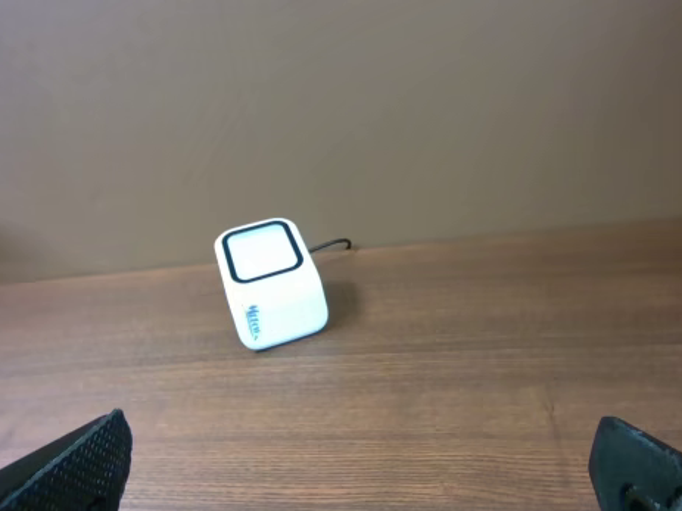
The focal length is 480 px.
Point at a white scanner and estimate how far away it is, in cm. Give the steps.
Pixel: (271, 280)
Endpoints: (225, 295), (314, 268)
Apparent span = √((314 − 225)² + (295 − 268)²) = 93 px
Physical span ≈ 8.8 cm
Distance = focal length × physical span ÷ apparent span = 480 × 8.8 ÷ 93 = 45.4 cm
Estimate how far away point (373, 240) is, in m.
0.632
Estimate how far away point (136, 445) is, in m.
0.368
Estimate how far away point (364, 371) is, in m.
0.407
